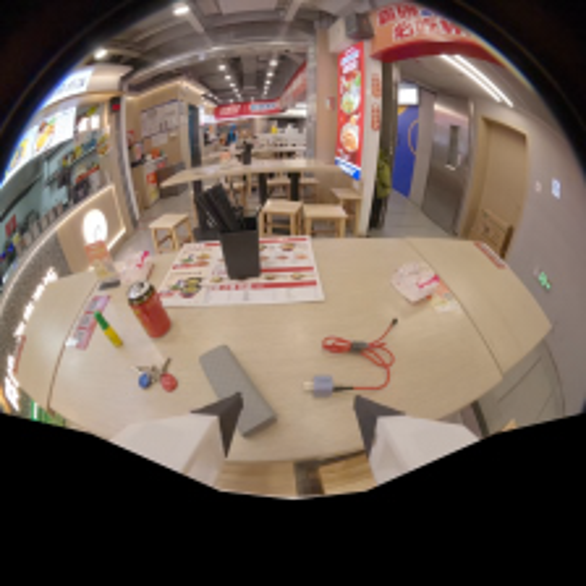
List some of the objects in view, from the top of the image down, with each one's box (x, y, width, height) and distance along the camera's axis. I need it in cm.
- wooden stool: [332, 188, 29, 47], 207.7 cm
- wooden stool: [259, 199, 44, 36], 170.8 cm
- wooden stool: [303, 204, 45, 34], 170.6 cm
- wooden stool: [149, 215, 45, 39], 161.7 cm
- black utensil holder: [220, 230, 42, 50], 51.5 cm
- paper menu placemat: [160, 235, 164, 71], 56.8 cm
- red soda can: [128, 283, 42, 54], 35.9 cm
- yellow green tube: [94, 311, 29, 37], 36.5 cm
- red cable: [322, 319, 73, 71], 39.7 cm
- gray rectangular case: [199, 345, 78, 92], 34.6 cm
- bunch of keys: [136, 358, 42, 34], 33.4 cm
- wooden stool: [317, 455, 60, 39], 41.3 cm
- wooden stool: [215, 460, 83, 40], 44.3 cm

